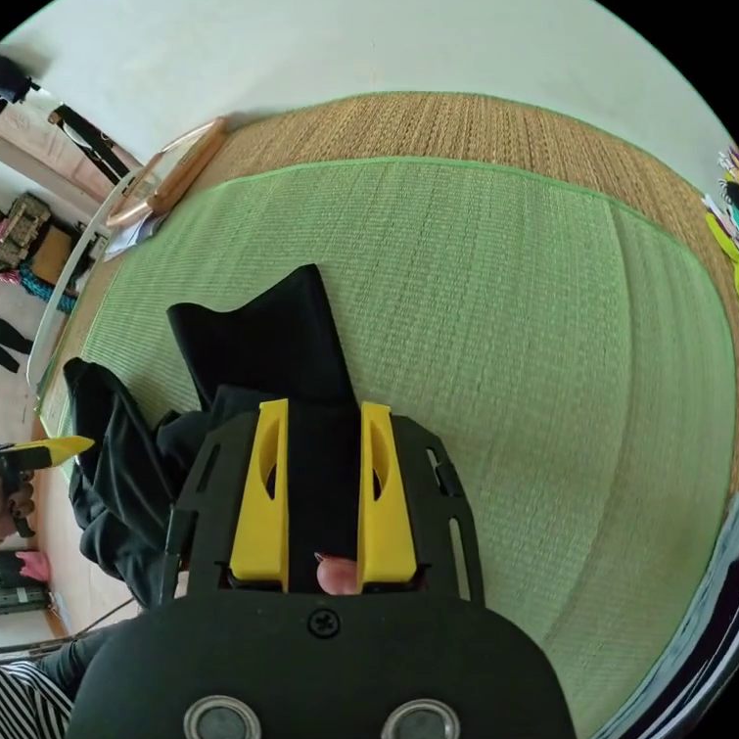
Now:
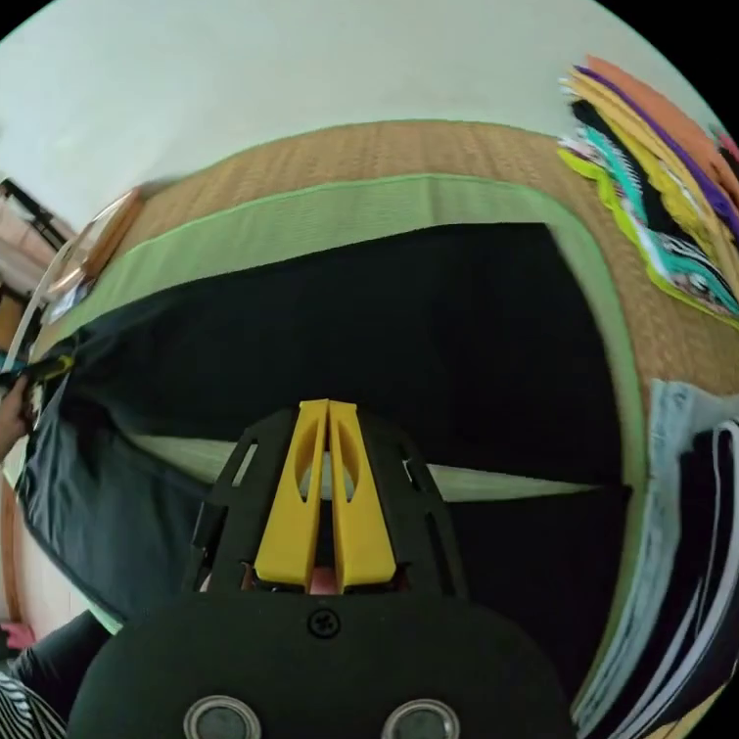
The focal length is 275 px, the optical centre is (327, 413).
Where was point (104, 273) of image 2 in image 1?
[177, 210]
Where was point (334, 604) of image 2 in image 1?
on the gripper
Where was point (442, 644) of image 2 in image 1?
on the gripper
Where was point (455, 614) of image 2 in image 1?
on the gripper
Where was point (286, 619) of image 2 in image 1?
on the gripper
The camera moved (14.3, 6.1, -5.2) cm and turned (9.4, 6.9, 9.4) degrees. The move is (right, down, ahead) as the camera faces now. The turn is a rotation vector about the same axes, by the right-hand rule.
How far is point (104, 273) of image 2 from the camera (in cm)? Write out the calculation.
Match in image 1: (177, 210)
Lens distortion: too large to triangulate
Estimated depth ~ 60.6 cm
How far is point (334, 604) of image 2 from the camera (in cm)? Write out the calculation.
Match in image 1: it moves with the camera, so can't triangulate
Estimated depth ~ 4.9 cm
